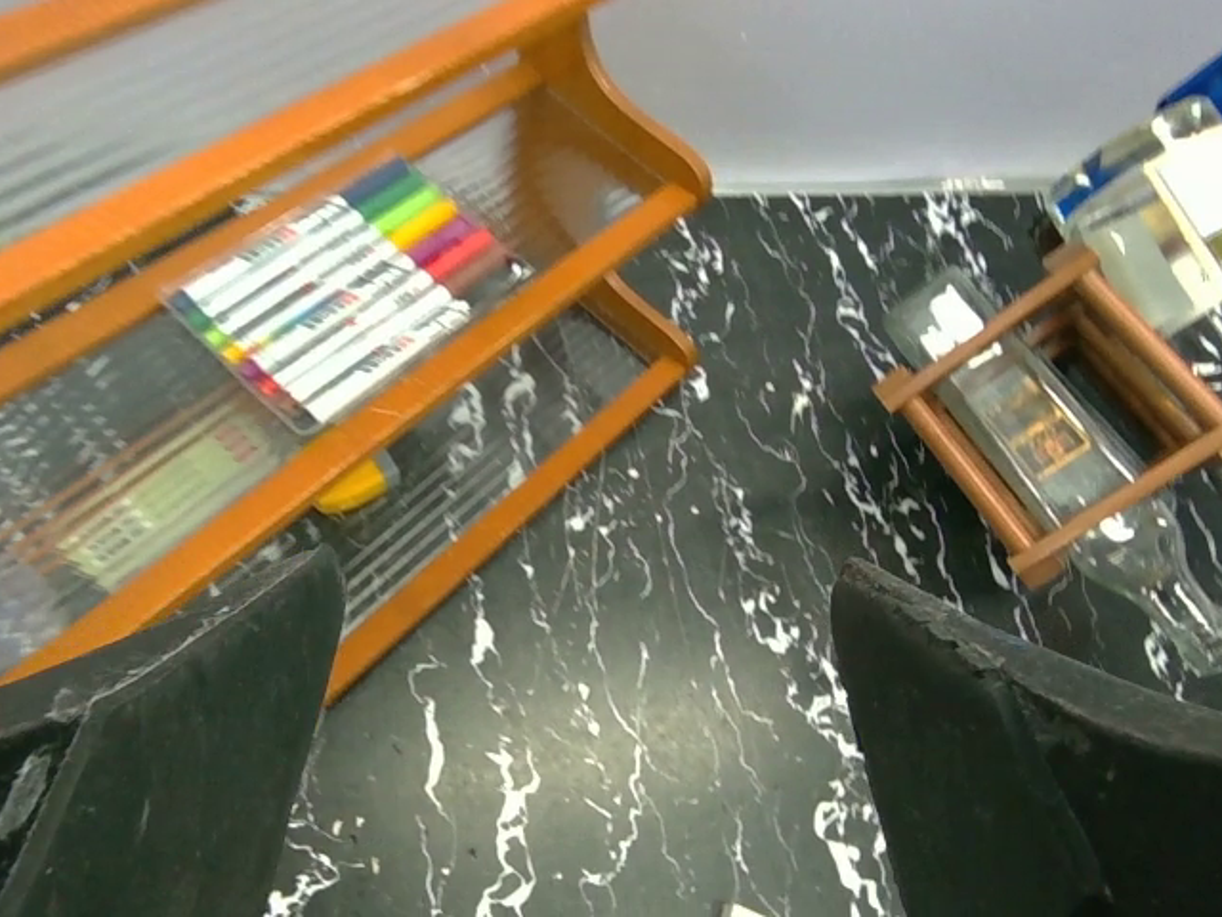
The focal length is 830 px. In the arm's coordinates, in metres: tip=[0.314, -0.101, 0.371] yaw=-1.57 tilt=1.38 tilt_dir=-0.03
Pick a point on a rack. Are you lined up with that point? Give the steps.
Rack: at (589, 182)
Where the gripper would land, going straight down: (458, 797)
Error right in the picture ≈ 0.039 m
Error up in the picture ≈ 0.320 m
Picture right, in the arm's axes = (cos(yaw), sin(yaw)) = (cos(-1.57), sin(-1.57)) = (0.001, -1.000)
Picture up, in the arm's axes = (-sin(yaw), cos(yaw)) = (1.000, 0.001)
Move = error right × picture right + error up × picture up = 0.039 × (0.001, -1.000) + 0.320 × (1.000, 0.001) = (0.320, -0.039) m
Goal = tip + move = (0.314, -0.101) + (0.320, -0.039) = (0.634, -0.140) m
Length of the move = √(0.320² + (-0.039)²) = 0.322 m
Lined up (within 0.02 m)? 0.322 ≥ 0.02, so no
